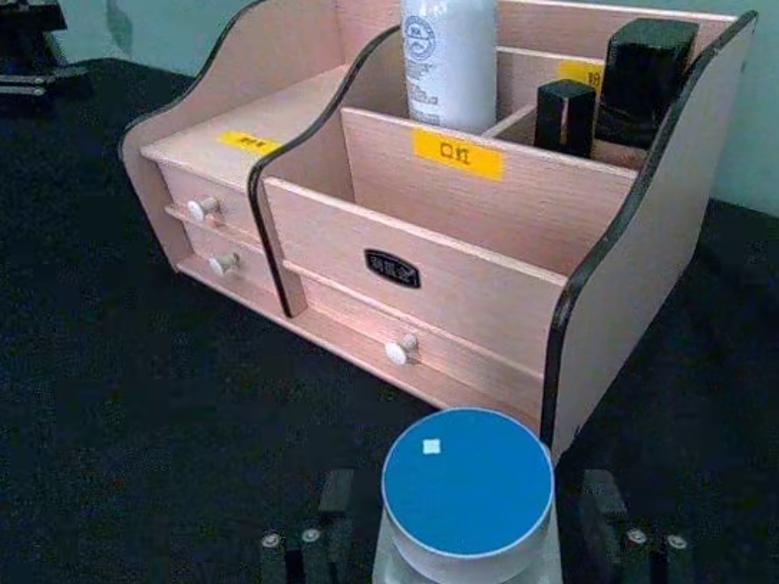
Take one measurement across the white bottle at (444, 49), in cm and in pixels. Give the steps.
Actual span ≈ 4.2 cm
Opposite edges: (405, 49), (495, 49)
Span in pixels = 495 - 405 = 90 px
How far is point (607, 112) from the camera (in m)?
0.23
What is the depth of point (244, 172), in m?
0.29
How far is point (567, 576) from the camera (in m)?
0.21
